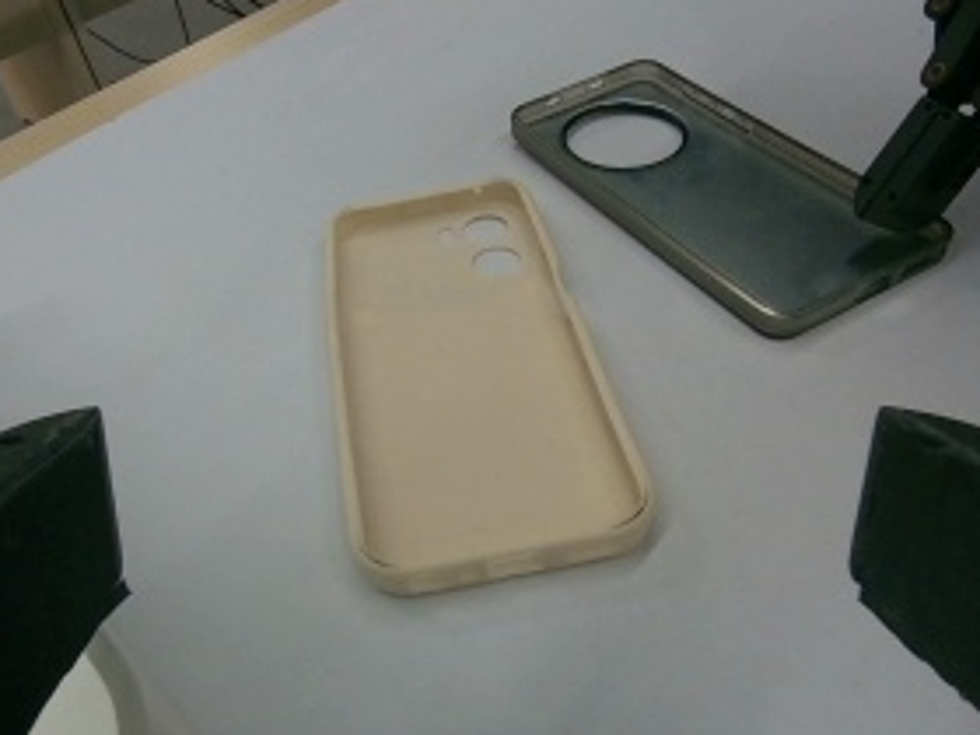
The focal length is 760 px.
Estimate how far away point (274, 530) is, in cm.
21.8
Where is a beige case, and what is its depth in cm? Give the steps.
Location: (491, 470)
Edge pixels: (337, 411), (598, 360)
Apparent size = √((598 - 337)² + (411 - 360)²) = 266 px
True size ≈ 8.4 cm
Depth = focal length × true size / apparent size = 760 × 8.4 / 266 = 24.0 cm
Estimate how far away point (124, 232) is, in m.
0.34
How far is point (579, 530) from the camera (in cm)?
20.5
